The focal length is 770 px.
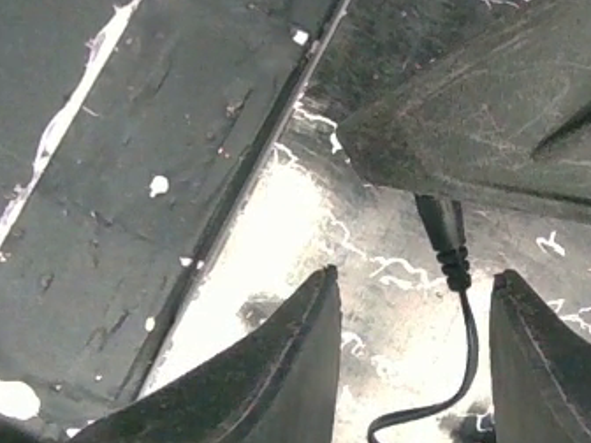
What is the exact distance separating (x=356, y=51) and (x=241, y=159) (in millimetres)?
62

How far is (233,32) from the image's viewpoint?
0.293 m

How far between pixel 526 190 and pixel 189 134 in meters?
0.182

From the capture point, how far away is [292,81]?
30.0 centimetres

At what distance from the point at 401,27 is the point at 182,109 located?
9.3 cm

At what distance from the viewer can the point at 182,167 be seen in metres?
0.295

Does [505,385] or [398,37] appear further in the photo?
[398,37]

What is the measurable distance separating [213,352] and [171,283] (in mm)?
31

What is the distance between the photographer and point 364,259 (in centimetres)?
31.3

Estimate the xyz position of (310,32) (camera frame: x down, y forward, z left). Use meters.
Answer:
(-0.074, 0.299, -0.007)

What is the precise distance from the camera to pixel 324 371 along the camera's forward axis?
124mm

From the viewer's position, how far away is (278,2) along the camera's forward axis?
0.970ft

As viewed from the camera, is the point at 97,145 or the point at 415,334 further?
the point at 415,334

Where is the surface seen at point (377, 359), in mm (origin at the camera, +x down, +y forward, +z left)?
(57, 319, -35)

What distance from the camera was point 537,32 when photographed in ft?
0.409

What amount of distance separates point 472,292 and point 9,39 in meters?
0.203

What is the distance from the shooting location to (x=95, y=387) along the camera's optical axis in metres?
0.298

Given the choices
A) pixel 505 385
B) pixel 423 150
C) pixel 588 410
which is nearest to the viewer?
pixel 588 410

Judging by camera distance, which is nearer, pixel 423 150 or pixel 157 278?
pixel 423 150

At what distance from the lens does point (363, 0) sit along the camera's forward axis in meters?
0.300

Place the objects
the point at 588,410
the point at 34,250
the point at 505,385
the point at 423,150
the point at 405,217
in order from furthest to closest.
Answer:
the point at 405,217
the point at 34,250
the point at 423,150
the point at 505,385
the point at 588,410

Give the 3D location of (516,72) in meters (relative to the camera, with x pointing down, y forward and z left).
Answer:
(-0.026, 0.128, -0.039)

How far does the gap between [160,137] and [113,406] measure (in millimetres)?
101
